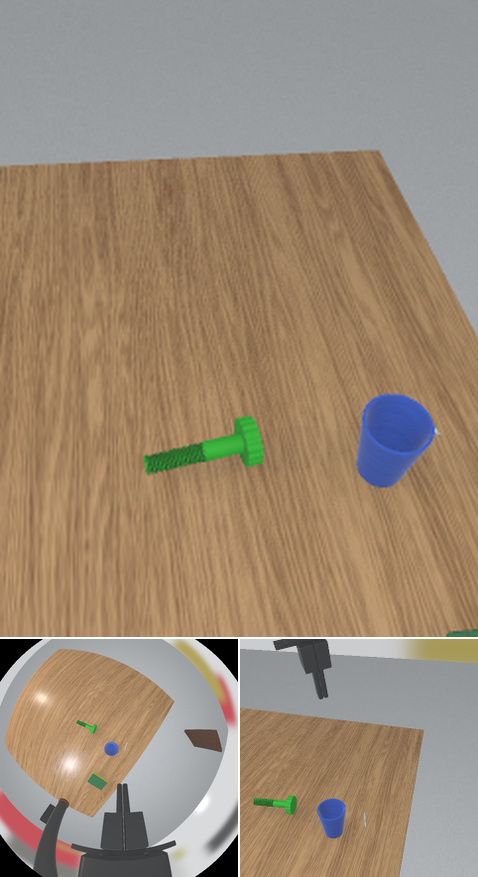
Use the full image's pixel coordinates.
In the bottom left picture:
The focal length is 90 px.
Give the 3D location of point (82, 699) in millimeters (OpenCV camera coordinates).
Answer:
(-206, -334, 391)

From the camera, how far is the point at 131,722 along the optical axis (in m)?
0.456

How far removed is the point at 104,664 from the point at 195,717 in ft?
7.626

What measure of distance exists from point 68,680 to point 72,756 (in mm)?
502

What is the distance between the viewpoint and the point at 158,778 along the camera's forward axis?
5.347 feet

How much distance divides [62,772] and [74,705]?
407 millimetres

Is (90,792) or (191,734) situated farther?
(191,734)

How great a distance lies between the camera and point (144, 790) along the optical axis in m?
1.653

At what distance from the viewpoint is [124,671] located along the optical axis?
0.369m

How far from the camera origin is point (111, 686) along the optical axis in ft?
1.284

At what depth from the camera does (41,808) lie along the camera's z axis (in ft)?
4.892

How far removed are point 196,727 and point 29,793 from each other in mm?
4721

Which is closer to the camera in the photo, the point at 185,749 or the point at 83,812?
the point at 83,812

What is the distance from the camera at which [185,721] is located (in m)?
1.436

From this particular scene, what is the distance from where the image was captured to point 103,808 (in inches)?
64.66

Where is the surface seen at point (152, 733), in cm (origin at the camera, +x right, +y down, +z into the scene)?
(20.2, -14.8, 48.4)

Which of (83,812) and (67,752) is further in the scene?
(83,812)

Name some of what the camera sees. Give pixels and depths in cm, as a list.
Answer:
- sponge (97,780): 46.6 cm
- bolt (87,726): 40.2 cm
- cup (111,748): 47.2 cm
